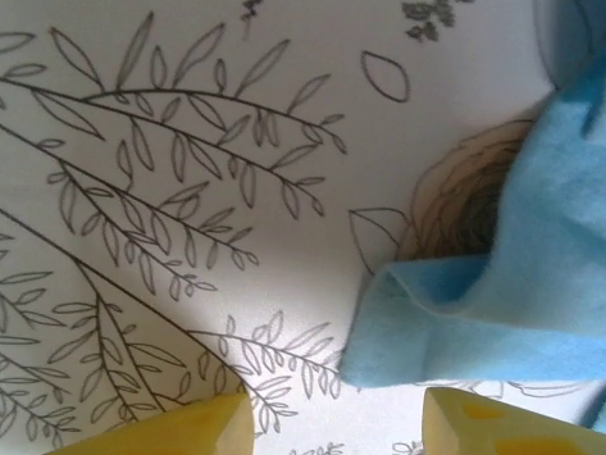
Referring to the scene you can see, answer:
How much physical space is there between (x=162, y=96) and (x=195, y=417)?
0.05 meters

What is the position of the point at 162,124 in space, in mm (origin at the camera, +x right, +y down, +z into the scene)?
(-18, -13, 66)

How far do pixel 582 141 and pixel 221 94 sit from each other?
0.184ft

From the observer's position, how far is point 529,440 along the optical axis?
68mm

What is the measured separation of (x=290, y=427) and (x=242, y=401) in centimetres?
1.6

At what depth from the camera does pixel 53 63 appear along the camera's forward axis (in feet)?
0.20

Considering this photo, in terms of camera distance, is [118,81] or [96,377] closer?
[118,81]

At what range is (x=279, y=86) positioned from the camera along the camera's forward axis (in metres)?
0.07

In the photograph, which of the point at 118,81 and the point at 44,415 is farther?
the point at 44,415

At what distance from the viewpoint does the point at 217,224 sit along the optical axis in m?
0.07

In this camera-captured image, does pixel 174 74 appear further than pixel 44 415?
No

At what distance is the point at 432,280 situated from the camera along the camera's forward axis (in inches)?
3.21

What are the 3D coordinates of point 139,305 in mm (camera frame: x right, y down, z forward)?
(-25, 12, 77)

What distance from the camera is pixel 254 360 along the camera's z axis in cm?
8.8

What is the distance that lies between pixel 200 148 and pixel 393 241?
35mm

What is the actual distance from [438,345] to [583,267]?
0.03 metres

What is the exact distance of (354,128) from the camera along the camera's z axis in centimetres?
7.1

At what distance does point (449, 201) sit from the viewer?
0.264ft

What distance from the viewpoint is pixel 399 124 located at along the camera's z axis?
7.2 cm

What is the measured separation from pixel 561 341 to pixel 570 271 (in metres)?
0.02

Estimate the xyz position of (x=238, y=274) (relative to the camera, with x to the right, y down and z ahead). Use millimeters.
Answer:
(-10, 7, 79)
